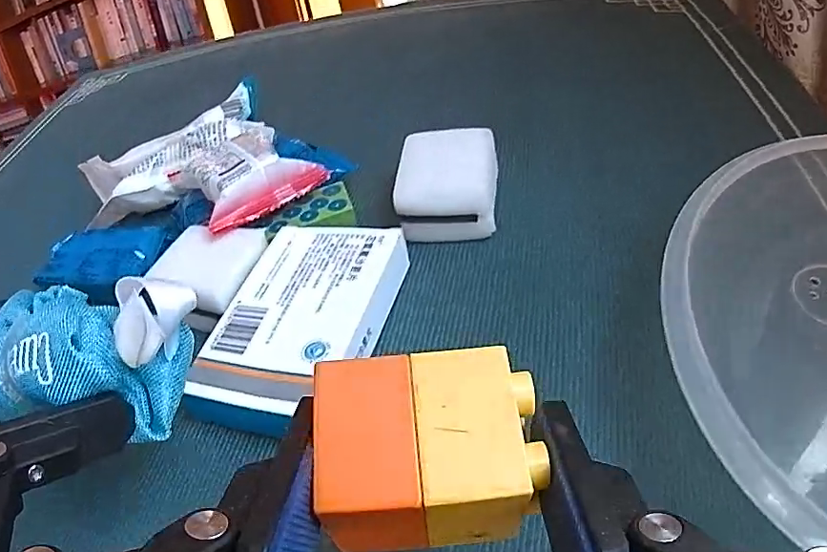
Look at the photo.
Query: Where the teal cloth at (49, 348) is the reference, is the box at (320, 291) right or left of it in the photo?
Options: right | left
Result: right
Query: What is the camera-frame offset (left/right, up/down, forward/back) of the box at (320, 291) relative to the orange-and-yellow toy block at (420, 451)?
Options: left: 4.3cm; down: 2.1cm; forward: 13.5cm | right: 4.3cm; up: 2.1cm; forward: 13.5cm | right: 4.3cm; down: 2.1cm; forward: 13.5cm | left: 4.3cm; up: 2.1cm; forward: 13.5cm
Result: left: 4.3cm; up: 2.1cm; forward: 13.5cm
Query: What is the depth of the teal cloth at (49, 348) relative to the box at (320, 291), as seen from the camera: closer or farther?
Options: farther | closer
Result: closer
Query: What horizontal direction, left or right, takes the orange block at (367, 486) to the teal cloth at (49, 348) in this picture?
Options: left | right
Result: left
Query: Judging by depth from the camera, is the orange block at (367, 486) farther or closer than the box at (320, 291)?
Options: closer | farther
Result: closer
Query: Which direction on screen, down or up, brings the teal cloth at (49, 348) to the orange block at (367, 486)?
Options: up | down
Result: down
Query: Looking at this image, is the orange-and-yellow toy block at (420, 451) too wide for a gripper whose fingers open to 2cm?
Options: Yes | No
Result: Yes
